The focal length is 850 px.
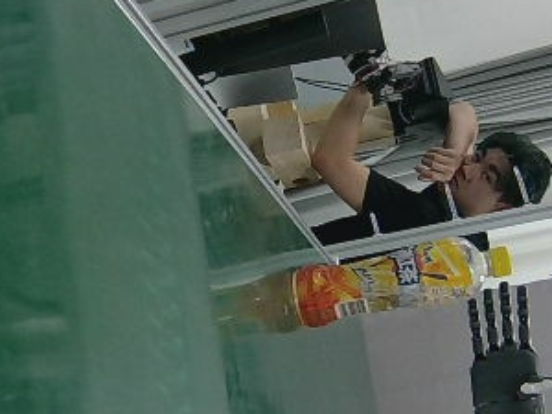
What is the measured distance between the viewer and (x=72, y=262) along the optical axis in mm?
330

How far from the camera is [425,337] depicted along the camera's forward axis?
5.880 ft

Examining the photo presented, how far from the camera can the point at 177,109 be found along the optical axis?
0.568 m

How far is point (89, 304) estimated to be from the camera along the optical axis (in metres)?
0.339

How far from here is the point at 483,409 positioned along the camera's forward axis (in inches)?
55.33

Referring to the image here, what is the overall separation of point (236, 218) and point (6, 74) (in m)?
0.415

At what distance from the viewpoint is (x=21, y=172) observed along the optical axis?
301 millimetres

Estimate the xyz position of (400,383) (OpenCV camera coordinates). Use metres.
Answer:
(0.260, 0.370, 1.772)

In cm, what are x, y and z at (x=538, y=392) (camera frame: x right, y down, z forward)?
(42.5, 30.2, 138.2)

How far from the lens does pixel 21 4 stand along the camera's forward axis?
13.13 inches

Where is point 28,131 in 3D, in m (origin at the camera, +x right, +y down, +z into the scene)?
(-0.093, -0.028, 0.316)

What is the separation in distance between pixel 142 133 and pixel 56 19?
0.104m

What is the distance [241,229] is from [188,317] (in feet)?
0.801

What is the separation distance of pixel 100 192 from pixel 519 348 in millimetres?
1182

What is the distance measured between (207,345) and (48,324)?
22.3 centimetres

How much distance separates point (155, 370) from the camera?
1.328 feet

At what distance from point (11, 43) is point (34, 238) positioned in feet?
0.248

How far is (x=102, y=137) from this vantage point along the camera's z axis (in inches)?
15.65
